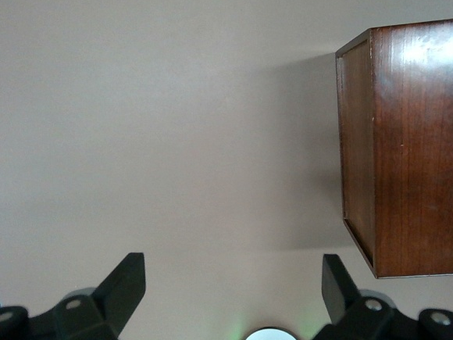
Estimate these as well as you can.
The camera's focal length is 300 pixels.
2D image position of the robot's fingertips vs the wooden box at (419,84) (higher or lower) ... Lower
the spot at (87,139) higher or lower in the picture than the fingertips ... Higher
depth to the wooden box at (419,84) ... 379 millimetres
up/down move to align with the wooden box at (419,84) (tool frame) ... 133 millimetres up
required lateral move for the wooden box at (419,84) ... Right
